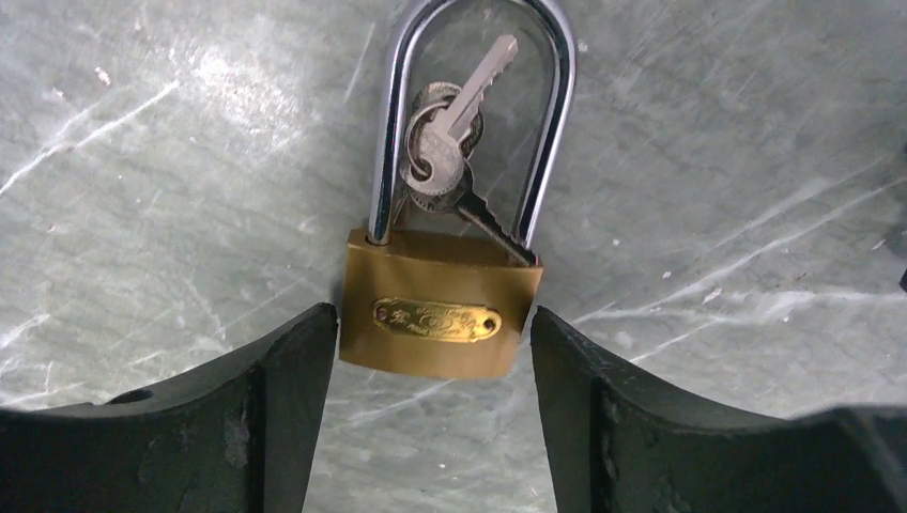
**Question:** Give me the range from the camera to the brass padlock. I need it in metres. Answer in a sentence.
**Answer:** That's 0.132 m.

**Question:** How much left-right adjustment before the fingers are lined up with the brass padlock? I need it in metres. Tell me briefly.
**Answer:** 0.002 m to the right, approximately.

